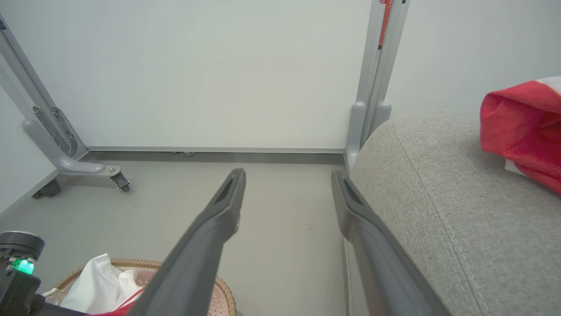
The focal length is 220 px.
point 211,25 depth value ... 0.507 meters
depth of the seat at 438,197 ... 0.196 meters
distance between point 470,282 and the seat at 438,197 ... 0.076 meters
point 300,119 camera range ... 0.639 meters
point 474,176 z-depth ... 0.194 meters
